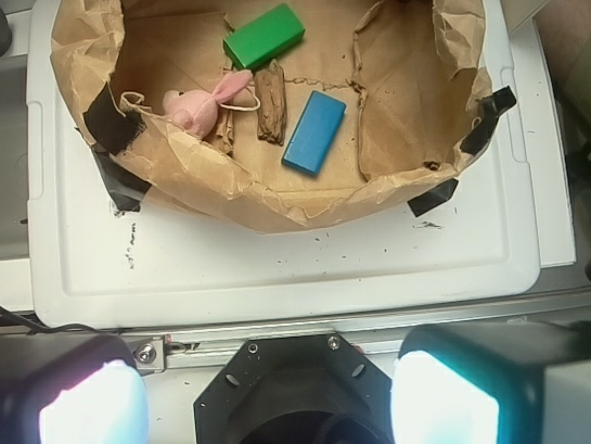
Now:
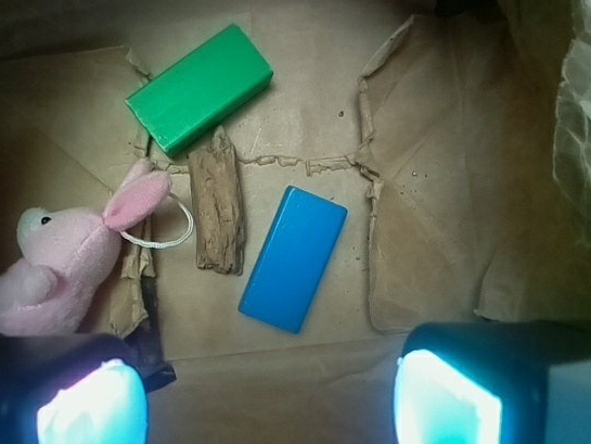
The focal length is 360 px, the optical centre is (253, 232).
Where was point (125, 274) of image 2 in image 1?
[218, 133]
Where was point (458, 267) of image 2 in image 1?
[413, 145]
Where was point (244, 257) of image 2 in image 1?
[284, 135]
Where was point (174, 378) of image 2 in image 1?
hidden
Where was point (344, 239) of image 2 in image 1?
[344, 126]
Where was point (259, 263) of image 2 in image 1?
[295, 132]
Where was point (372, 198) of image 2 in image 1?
[360, 99]
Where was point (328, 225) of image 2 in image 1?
[335, 112]
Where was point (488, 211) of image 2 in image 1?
[431, 111]
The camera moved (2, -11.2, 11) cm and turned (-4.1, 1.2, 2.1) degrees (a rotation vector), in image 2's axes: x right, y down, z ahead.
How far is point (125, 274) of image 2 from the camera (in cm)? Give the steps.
In image 1: (218, 133)
Lens distortion: small
Corrected for the turn = (218, 133) rotated by (4.1, -1.2, -2.1) degrees = (205, 106)
Parallax in y = 106 - 274 = -168 px
Pixels from centre = 106 - 232 = -126 px
Depth = (focal length * move down - pixels from centre * move ahead) / parallax = (360 * (-11.2) - (-126) * 11) / (-168) = (-4032 - (-1386)) / (-168) = -2646 / (-168) = 15.8 cm
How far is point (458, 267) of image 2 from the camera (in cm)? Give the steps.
In image 1: (413, 145)
Lens distortion: small
Corrected for the turn = (413, 145) rotated by (4.1, -1.2, -2.1) degrees = (403, 112)
Parallax in y = 112 - 267 = -155 px
Pixels from centre = 112 - 232 = -120 px
Depth = (focal length * move down - pixels from centre * move ahead) / parallax = (360 * (-11.2) - (-120) * 11) / (-155) = (-4032 - (-1320)) / (-155) = -2712 / (-155) = 17.5 cm
